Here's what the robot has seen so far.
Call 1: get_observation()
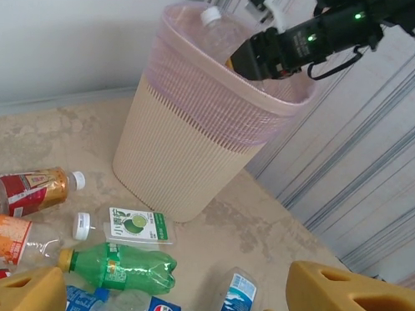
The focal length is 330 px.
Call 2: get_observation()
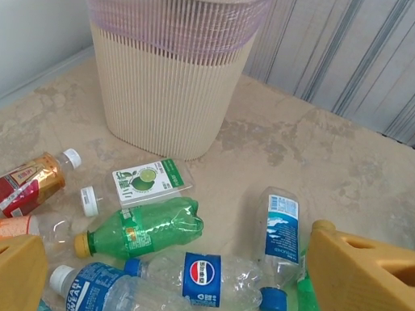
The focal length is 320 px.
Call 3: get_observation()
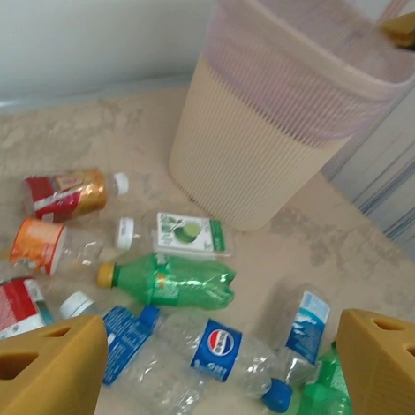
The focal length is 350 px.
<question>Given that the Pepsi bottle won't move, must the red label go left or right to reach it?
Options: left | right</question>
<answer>right</answer>
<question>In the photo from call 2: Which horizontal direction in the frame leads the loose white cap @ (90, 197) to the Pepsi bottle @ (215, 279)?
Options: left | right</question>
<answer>right</answer>
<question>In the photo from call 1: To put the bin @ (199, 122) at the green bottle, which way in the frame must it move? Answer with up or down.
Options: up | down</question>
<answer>down</answer>
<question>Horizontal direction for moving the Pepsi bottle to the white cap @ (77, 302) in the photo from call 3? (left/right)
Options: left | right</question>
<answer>left</answer>
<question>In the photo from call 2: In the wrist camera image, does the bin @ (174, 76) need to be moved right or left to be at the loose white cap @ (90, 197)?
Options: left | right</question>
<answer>left</answer>
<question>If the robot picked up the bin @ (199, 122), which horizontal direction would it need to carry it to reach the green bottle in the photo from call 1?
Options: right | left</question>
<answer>left</answer>
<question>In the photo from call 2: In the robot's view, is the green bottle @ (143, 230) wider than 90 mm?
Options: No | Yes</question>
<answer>No</answer>
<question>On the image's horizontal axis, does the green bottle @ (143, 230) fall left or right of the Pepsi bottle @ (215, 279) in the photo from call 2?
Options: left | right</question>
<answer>left</answer>
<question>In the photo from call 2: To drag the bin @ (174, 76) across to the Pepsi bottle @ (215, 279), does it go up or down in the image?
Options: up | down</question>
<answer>down</answer>
